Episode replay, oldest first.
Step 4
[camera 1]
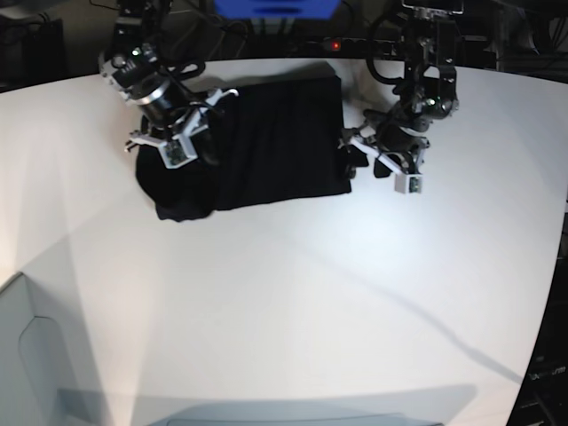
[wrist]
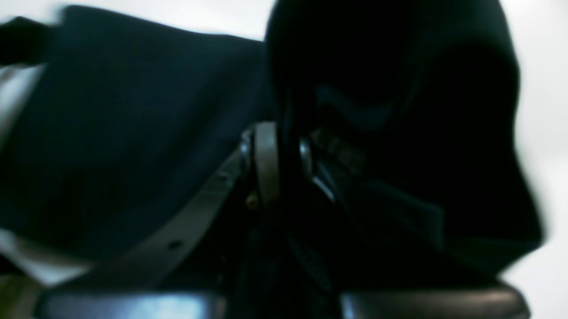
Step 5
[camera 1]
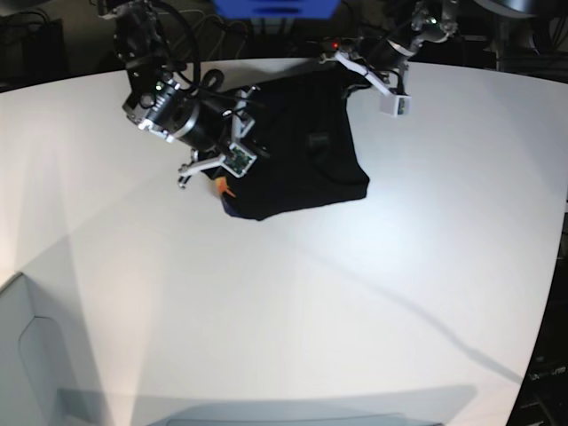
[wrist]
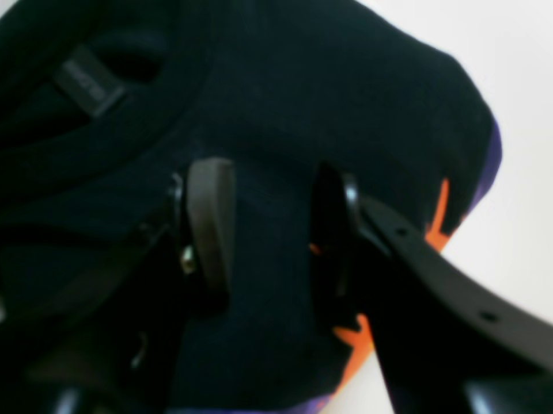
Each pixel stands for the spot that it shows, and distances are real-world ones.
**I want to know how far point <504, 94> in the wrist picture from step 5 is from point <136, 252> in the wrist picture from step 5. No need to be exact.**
0.24 m

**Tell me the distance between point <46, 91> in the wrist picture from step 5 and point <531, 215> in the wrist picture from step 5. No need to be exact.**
0.27 m

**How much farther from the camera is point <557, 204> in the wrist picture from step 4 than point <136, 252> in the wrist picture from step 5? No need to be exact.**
0.11 m

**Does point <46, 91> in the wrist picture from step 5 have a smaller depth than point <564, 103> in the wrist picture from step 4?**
yep

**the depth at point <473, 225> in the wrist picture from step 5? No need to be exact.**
0.19 m

